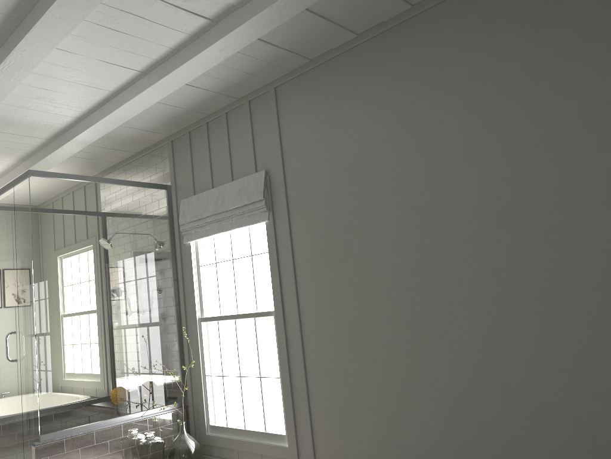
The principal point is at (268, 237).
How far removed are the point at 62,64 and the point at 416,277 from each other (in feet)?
8.04

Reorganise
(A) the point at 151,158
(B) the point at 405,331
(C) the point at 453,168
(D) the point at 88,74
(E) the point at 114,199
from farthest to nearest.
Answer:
(A) the point at 151,158
(E) the point at 114,199
(D) the point at 88,74
(B) the point at 405,331
(C) the point at 453,168

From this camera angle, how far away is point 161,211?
4581 mm

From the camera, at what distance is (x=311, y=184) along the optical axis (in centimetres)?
348

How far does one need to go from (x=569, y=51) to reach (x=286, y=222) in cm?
190

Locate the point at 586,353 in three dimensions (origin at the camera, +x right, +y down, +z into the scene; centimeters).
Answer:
(140, 51, 233)

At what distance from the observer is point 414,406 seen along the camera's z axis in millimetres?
2916

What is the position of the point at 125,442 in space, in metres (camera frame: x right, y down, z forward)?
(-1.08, 1.54, 3.96)

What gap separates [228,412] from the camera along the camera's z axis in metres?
4.05

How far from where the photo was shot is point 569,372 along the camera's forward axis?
7.79ft

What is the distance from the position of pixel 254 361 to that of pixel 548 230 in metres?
2.20

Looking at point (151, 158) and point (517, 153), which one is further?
point (151, 158)

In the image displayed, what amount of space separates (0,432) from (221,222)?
2390 mm

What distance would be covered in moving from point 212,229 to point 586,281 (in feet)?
8.59

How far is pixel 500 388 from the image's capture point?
2590 mm

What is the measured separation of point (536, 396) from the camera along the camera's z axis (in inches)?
97.4

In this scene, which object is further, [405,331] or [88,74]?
[88,74]

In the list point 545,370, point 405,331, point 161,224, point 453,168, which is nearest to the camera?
point 545,370

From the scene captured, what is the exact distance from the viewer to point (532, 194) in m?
2.50

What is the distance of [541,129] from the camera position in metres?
2.48

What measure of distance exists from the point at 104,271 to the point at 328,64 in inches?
89.6

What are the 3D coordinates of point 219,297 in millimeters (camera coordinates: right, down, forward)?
(-389, 474, 4206)

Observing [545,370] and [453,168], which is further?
[453,168]
